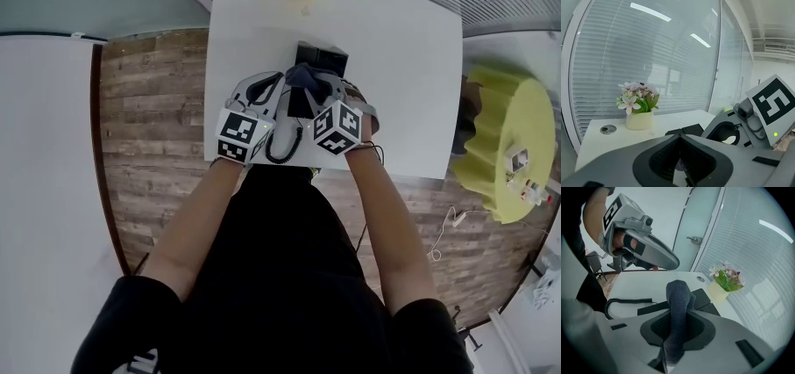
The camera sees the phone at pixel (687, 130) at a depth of 21cm.
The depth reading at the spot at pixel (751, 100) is 11cm.
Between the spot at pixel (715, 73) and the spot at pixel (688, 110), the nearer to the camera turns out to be the spot at pixel (688, 110).
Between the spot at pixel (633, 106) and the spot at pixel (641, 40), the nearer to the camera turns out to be the spot at pixel (633, 106).
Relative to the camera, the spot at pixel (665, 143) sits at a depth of 8cm.
